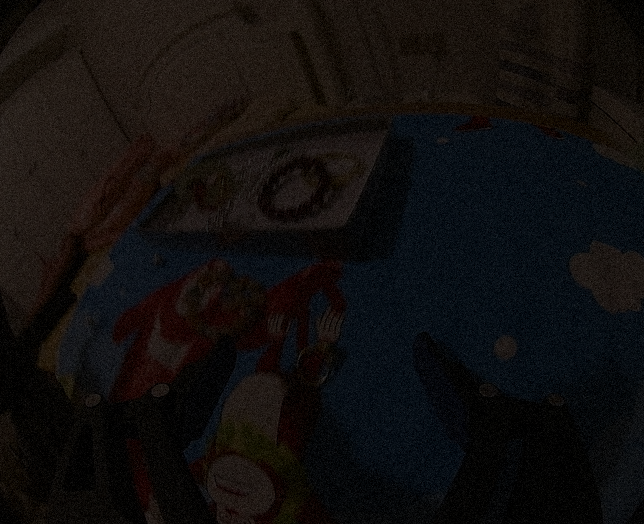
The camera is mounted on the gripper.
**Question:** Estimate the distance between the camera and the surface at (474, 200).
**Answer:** around 167 mm

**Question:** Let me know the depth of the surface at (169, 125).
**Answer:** around 1344 mm

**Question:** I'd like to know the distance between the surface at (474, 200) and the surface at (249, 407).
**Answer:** around 204 mm

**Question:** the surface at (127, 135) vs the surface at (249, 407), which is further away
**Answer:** the surface at (127, 135)

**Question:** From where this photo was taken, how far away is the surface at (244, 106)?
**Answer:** around 930 mm

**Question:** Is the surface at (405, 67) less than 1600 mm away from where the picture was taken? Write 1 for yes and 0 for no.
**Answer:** 1

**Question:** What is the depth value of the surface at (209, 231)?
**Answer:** around 197 mm

